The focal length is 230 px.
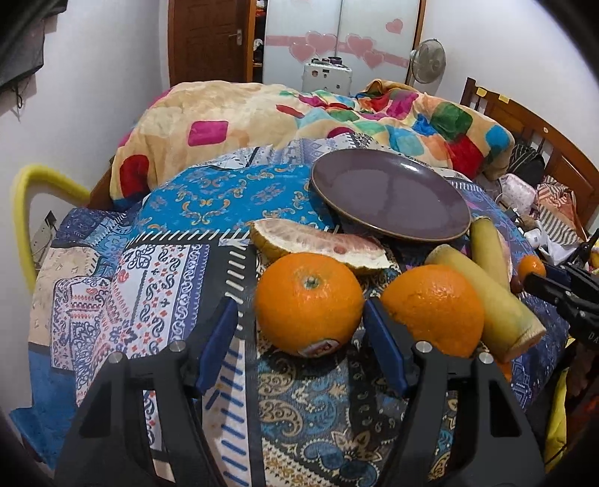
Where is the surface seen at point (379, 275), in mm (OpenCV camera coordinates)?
(63, 27, 174)

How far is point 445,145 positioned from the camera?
21.52 inches

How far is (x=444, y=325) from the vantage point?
87 millimetres

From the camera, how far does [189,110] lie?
18.66 inches

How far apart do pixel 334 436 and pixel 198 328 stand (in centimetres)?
9.1

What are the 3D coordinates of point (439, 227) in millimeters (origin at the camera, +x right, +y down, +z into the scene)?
(145, -15, 208)

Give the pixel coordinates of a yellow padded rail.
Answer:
[26, 209]

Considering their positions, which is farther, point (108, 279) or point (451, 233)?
point (108, 279)

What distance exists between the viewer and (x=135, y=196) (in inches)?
17.65

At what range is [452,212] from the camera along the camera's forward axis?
0.226 meters

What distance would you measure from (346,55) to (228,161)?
1.909m

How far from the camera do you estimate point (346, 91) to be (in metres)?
1.412

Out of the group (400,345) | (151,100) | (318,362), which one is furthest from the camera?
(151,100)

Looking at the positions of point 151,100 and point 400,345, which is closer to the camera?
point 400,345

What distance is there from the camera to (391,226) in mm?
204

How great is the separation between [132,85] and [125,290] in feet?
6.830

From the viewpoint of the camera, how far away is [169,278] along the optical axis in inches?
6.15

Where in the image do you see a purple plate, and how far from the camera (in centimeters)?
[389, 194], 25.1 centimeters

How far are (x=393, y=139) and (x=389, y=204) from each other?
405 millimetres
